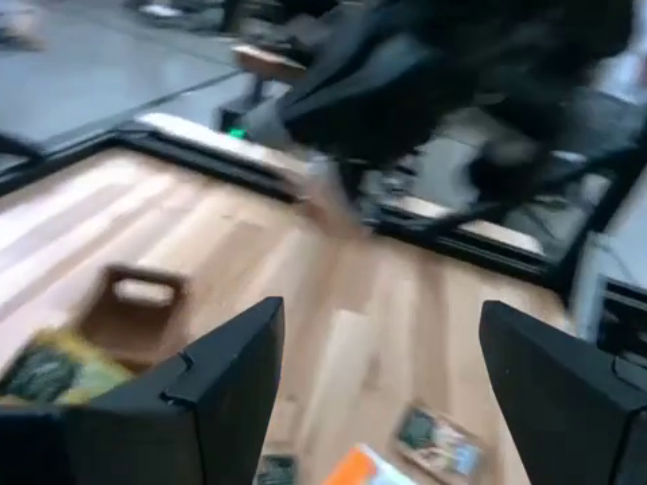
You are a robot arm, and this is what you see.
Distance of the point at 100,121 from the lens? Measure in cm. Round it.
286 centimetres

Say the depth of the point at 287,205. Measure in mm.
686 millimetres

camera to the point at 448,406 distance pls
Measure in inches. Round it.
16 inches

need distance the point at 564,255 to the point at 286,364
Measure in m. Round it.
0.46 metres

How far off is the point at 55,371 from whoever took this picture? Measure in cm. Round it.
28 centimetres

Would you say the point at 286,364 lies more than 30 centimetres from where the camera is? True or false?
True

